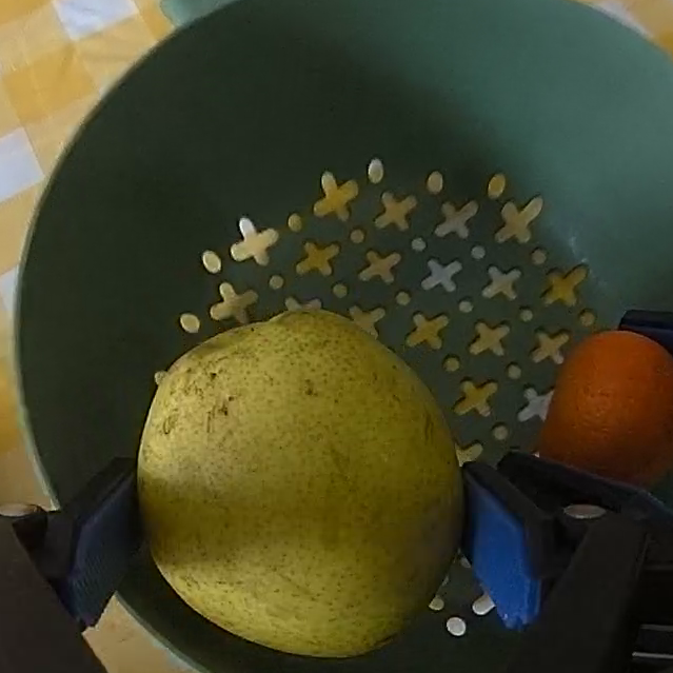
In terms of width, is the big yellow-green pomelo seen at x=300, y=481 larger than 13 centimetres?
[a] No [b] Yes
a

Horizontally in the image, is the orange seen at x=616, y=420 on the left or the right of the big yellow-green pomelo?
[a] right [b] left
a

